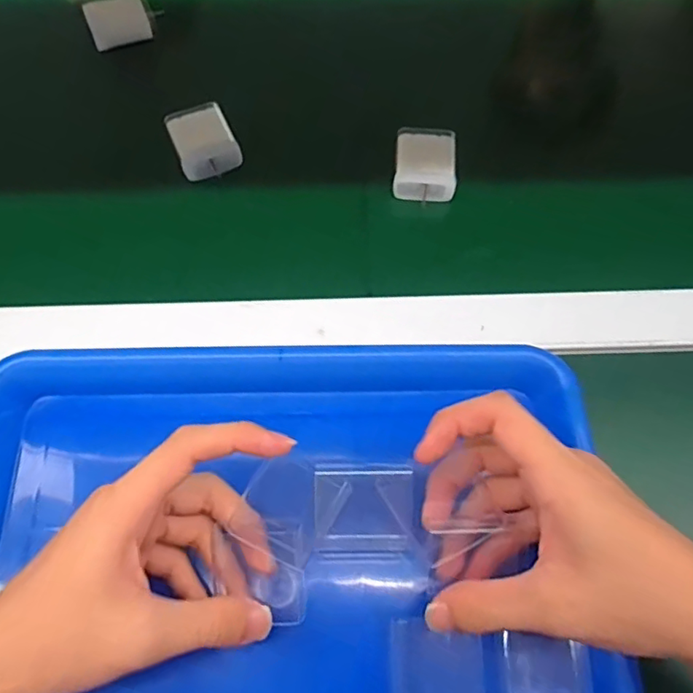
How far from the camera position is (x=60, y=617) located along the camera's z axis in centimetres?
21.6

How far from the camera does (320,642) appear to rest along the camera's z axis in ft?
0.940

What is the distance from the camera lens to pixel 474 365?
331 mm

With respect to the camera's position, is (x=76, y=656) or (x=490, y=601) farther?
(x=490, y=601)

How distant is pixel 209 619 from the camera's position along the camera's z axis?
236 mm

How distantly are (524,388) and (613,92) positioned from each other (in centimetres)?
92.0

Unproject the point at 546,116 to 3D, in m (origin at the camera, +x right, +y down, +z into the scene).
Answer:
(0.363, -0.417, 1.052)

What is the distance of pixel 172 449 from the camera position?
0.239 meters

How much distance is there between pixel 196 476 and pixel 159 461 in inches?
1.55

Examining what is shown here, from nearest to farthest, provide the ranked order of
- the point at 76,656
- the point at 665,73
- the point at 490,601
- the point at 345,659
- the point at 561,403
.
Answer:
the point at 76,656 → the point at 490,601 → the point at 345,659 → the point at 561,403 → the point at 665,73

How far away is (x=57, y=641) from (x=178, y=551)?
0.246 ft

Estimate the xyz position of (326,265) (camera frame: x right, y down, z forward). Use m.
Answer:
(-0.014, -0.054, 0.378)

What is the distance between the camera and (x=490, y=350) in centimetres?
32.7

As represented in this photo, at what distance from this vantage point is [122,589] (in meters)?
0.224

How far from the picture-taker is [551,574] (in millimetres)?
232

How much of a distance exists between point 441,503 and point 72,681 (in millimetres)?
172

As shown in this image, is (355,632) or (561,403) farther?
(561,403)

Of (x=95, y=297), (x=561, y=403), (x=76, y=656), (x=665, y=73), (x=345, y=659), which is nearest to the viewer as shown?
(x=76, y=656)

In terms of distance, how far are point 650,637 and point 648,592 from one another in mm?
17

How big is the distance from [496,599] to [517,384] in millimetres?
130

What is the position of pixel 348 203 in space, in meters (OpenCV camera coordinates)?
(0.001, -0.100, 0.400)

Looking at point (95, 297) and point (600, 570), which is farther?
point (95, 297)

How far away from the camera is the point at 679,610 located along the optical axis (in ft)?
0.711
